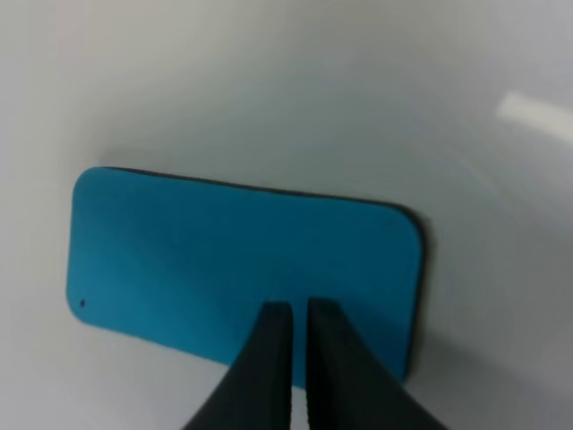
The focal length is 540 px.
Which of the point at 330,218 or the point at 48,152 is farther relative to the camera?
the point at 48,152

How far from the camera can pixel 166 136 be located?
156 mm

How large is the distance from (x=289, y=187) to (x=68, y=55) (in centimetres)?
8.6

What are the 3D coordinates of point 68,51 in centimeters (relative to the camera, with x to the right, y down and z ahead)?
(-6.7, -5.2, 17.0)

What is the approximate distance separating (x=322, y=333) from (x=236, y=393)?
2.4 cm

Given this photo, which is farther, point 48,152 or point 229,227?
point 48,152

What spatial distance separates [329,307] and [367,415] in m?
0.038

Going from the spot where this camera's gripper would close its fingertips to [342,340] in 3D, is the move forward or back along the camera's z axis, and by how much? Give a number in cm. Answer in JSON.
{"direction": "back", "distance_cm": 2.3}

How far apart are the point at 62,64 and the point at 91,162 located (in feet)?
0.109

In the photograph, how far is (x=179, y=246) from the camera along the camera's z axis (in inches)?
5.76

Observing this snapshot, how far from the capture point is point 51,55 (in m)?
0.172

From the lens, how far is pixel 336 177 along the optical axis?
137mm

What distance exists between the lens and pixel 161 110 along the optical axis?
0.156 meters

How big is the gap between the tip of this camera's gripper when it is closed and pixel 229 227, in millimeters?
40

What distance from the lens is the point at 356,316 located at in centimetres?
12.9

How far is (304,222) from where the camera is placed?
0.133 m

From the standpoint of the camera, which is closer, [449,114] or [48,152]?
[449,114]

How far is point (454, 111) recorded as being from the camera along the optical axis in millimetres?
127

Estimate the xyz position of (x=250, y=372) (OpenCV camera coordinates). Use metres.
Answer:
(-0.006, 0.025, 0.087)

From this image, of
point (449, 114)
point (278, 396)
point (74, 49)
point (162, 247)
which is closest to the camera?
point (278, 396)

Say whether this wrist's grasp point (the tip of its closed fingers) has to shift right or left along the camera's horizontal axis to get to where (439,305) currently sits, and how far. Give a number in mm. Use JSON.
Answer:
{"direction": "right", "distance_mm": 32}

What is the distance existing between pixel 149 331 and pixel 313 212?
59 mm

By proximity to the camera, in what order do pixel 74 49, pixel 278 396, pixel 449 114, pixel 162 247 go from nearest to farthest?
1. pixel 278 396
2. pixel 449 114
3. pixel 162 247
4. pixel 74 49

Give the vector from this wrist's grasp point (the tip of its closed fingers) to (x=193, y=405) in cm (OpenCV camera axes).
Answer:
(-3.0, 2.2, 3.4)

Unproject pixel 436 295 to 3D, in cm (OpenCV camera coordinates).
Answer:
(3.6, 1.8, 12.9)

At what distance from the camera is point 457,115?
4.99 inches

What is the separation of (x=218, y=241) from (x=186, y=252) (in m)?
0.010
